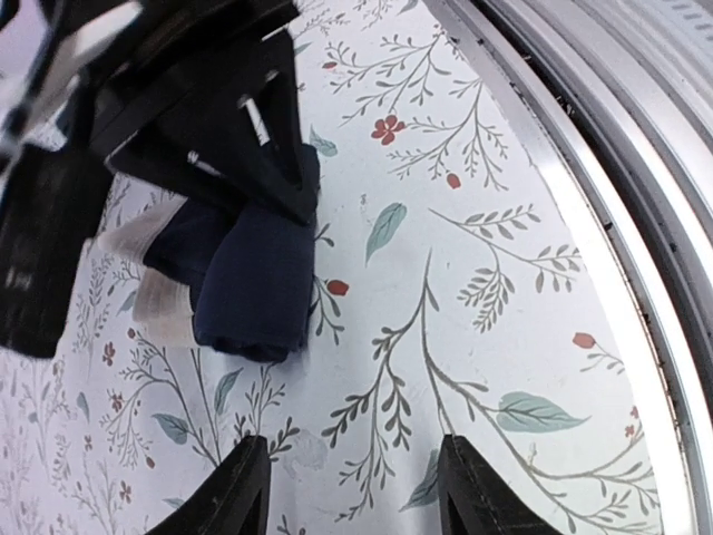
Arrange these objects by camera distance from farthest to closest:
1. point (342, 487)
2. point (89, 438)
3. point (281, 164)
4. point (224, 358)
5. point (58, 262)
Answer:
point (89, 438) → point (224, 358) → point (281, 164) → point (342, 487) → point (58, 262)

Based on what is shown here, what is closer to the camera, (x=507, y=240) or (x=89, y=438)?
(x=507, y=240)

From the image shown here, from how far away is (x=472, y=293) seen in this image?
143 millimetres

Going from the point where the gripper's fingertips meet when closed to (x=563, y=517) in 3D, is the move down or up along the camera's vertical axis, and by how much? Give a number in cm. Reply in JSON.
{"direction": "down", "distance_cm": 3.8}

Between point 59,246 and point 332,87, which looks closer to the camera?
point 59,246

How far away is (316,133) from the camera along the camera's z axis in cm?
20.7

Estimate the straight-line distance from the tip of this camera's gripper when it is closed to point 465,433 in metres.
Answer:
0.05

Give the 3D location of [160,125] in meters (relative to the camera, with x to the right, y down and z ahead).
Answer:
(-0.059, -0.042, 0.101)

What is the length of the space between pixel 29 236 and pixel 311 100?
0.19 meters

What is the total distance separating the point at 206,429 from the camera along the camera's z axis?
167 millimetres

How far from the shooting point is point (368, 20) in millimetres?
233

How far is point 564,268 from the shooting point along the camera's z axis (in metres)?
0.13

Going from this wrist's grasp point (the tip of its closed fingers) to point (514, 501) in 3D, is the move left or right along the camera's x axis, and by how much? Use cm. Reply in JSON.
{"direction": "right", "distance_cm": 3.1}

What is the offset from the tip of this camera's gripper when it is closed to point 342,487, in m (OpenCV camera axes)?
(-0.005, 0.038, 0.040)

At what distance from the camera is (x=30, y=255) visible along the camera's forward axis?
61mm

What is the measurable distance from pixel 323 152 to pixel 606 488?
203 millimetres

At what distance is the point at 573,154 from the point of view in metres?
0.16

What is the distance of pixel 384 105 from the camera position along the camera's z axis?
195 millimetres

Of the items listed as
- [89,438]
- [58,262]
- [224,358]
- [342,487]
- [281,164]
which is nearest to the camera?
[58,262]

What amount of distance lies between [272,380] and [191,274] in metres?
0.06

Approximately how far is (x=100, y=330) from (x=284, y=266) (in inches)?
7.11

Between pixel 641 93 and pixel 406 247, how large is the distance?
0.14m

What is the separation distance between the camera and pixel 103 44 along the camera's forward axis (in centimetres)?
8.2

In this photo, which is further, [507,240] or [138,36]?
[507,240]

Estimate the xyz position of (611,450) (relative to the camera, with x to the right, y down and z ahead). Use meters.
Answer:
(0.091, 0.066, 0.101)

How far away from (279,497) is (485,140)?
185 millimetres

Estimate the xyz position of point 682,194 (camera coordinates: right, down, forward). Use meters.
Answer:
(0.139, -0.029, 0.118)
